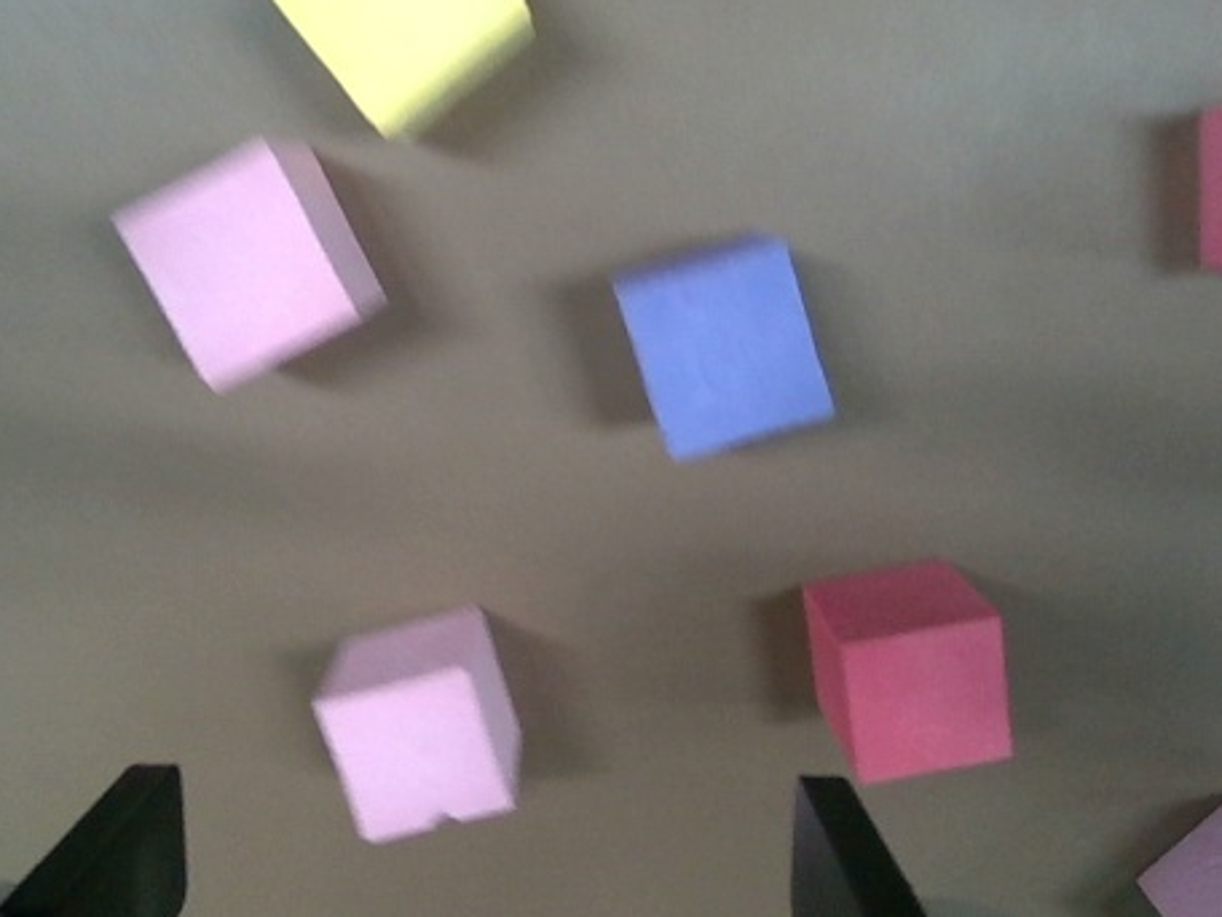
Query: If a crop box centered on the pink block near column 245, row 250 were slid until it was centered on the sky-blue block near column 716, row 317, would it slide right or left?
Result: Right
Query: Suppose the sky-blue block near column 716, row 317 stays put and the pink block near column 245, row 250 gets nudged toward it. Seen from the camera, does the pink block near column 245, row 250 slide left or right?
Result: Right
